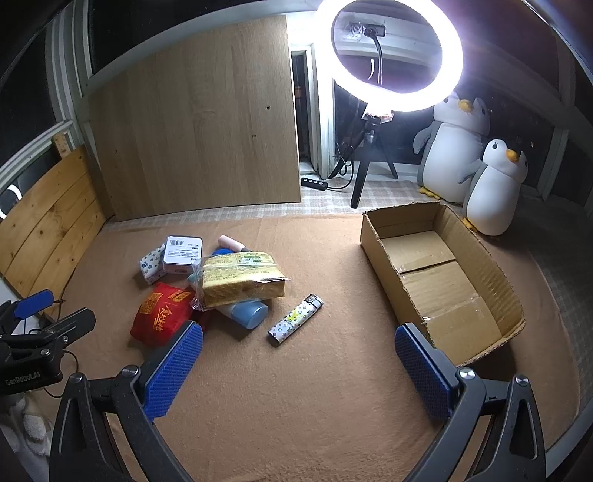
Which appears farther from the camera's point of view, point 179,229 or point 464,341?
point 179,229

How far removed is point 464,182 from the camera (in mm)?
386

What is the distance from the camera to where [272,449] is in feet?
0.605

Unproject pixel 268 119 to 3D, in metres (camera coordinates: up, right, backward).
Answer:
(0.266, -0.055, -0.381)

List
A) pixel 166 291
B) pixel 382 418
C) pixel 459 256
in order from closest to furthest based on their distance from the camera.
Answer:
pixel 382 418, pixel 166 291, pixel 459 256

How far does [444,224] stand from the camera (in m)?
0.353

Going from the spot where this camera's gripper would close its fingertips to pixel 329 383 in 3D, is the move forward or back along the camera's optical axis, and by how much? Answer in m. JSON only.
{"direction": "forward", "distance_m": 0.107}

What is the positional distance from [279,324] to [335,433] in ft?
0.503

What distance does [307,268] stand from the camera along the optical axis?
0.356 meters

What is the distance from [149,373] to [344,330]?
0.252 meters

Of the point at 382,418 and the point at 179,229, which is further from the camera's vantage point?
the point at 179,229

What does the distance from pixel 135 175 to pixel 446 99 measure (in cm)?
75.3

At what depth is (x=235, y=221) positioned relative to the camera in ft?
1.483

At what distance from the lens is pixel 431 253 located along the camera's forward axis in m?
0.344

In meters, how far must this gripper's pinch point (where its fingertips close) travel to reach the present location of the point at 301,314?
0.167

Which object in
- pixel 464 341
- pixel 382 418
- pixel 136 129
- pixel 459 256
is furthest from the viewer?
pixel 136 129

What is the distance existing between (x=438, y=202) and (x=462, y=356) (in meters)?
0.262

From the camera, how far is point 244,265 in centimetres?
30.2

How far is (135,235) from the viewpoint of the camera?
1.538ft

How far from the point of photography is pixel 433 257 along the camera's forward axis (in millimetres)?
338

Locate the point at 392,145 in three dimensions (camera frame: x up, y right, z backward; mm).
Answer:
(298, 252, -521)

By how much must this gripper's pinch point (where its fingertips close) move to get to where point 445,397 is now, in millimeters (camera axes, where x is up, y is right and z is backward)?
(-10, 49, 75)

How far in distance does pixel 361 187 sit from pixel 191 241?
0.346 meters

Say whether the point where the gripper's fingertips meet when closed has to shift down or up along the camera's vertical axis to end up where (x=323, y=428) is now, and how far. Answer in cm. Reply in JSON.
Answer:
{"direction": "down", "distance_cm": 15.1}

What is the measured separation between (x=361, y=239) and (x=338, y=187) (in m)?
0.192

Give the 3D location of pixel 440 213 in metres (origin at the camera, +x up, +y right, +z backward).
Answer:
(0.080, 0.261, -0.356)

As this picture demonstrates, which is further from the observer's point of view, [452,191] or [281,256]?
[452,191]
